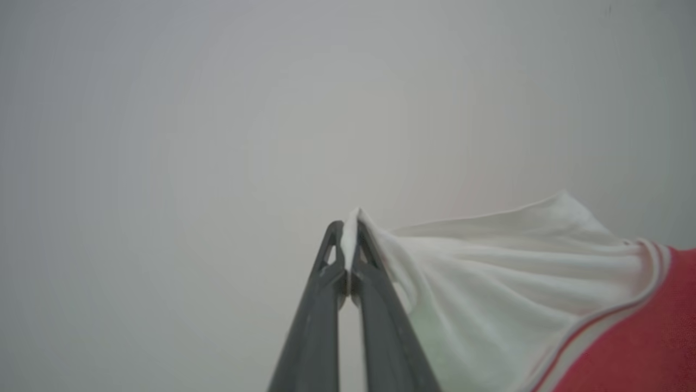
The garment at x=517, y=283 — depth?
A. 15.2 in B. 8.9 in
B. 8.9 in
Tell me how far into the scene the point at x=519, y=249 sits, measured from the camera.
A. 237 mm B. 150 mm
A. 237 mm
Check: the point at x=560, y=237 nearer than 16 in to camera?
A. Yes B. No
A. Yes
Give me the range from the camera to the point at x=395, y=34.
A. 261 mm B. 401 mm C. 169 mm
B. 401 mm
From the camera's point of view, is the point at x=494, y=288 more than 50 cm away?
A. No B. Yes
A. No
